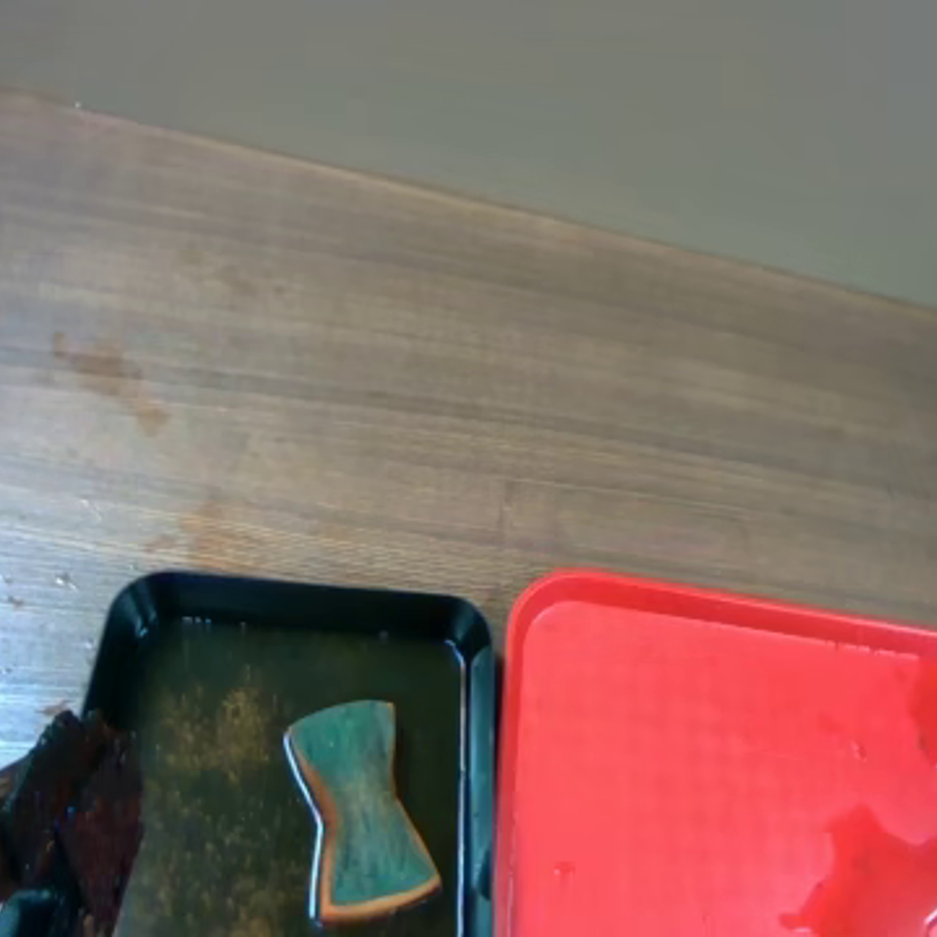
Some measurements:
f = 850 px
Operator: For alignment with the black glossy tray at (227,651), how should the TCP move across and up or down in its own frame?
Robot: Left 169 millimetres and down 203 millimetres.
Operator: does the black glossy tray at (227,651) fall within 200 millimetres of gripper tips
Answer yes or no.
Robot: No.
